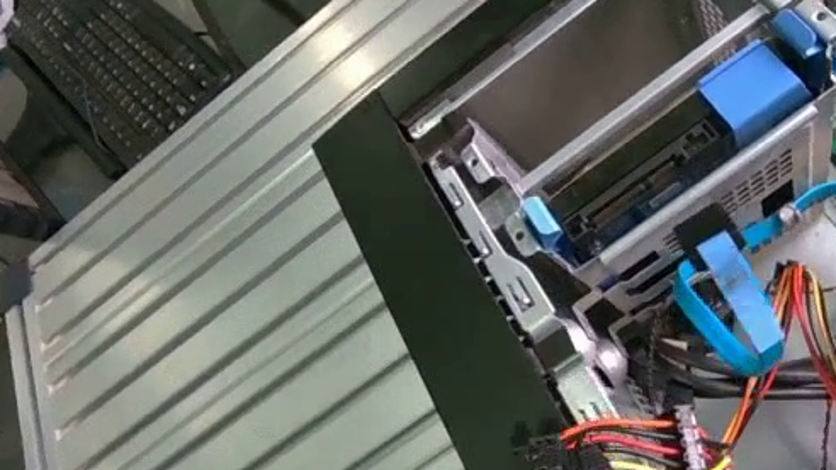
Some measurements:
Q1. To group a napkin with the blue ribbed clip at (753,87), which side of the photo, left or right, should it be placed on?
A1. right

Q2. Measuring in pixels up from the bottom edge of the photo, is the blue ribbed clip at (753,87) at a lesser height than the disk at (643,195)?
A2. no

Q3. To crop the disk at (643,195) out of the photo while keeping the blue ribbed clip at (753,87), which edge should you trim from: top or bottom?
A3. bottom

